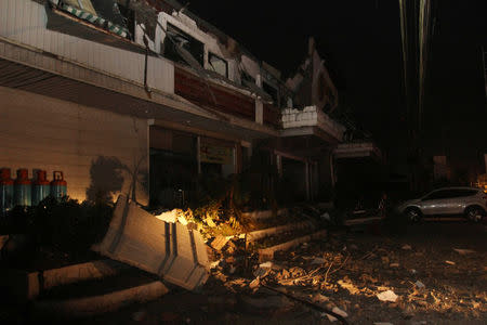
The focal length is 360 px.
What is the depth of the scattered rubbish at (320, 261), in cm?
743.2
